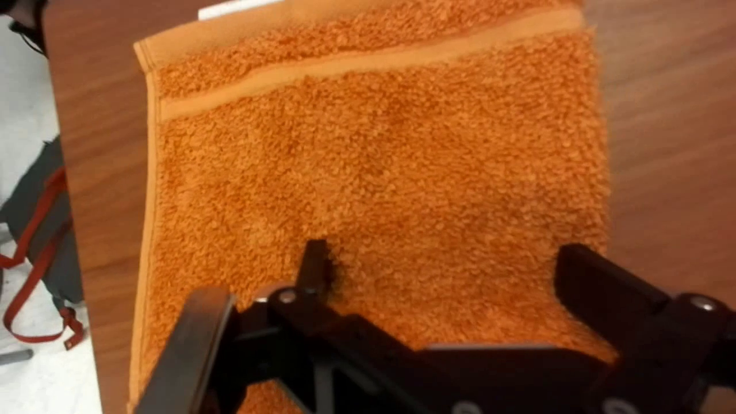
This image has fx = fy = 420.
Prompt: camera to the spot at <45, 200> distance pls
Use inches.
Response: Looks like 36.0 in.

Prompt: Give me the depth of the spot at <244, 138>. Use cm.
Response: Somewhere near 18.9 cm.

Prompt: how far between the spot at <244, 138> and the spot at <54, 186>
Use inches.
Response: Close to 37.8 in.

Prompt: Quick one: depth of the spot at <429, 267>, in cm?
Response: Maybe 16.6 cm.

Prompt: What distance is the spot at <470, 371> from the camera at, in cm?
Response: Roughly 8.9 cm from the viewpoint.

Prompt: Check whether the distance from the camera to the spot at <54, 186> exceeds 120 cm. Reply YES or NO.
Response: NO

